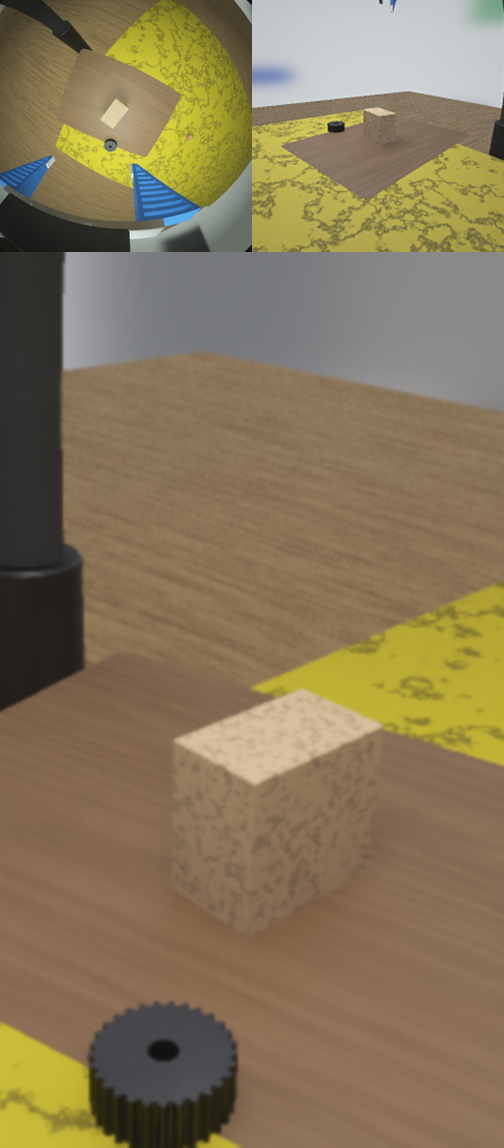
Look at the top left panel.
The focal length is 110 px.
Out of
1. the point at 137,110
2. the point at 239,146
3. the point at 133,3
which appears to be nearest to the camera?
the point at 137,110

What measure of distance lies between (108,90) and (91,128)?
6.90 inches

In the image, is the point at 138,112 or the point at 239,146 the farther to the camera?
the point at 239,146

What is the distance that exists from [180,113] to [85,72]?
0.432 metres

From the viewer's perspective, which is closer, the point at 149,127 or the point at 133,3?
the point at 149,127

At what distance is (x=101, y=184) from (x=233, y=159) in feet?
6.016

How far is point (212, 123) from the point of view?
0.458 m

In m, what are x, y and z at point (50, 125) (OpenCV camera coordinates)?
(-1.025, -0.001, 1.240)

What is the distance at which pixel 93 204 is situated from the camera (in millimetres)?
1849

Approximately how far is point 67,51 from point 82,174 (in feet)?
5.776

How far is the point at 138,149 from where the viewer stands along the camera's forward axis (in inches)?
18.98

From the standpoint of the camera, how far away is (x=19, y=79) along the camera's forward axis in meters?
0.972

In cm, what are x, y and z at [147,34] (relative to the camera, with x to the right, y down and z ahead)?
(8.7, -36.4, 32.0)

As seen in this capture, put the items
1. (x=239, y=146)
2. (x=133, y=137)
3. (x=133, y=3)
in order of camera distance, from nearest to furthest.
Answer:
(x=133, y=137) → (x=239, y=146) → (x=133, y=3)

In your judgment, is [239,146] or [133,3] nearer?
[239,146]

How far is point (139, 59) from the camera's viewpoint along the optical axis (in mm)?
357

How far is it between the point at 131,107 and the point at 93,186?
1.748m

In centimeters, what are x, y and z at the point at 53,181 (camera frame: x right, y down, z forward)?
(-141.5, 109.6, 160.7)

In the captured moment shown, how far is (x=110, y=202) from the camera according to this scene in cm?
181.2

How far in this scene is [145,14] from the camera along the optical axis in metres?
0.282

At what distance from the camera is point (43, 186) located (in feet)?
5.554

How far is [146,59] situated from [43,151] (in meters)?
1.866

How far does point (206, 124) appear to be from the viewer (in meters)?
0.458
